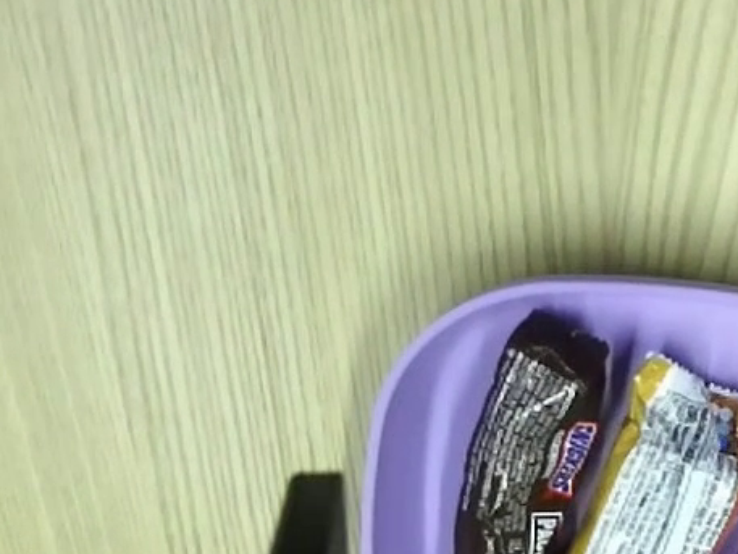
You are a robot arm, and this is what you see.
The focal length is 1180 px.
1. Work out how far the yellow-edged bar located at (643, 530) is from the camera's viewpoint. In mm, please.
The depth is 359 mm.
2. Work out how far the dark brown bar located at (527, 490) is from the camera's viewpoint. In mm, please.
The depth is 366 mm.
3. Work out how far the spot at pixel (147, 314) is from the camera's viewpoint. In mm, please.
The depth is 405 mm.
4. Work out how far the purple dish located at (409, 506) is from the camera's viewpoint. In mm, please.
The depth is 398 mm.
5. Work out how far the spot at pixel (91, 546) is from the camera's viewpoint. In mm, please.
The depth is 447 mm.
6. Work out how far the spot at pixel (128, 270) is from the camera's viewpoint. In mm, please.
The depth is 400 mm.
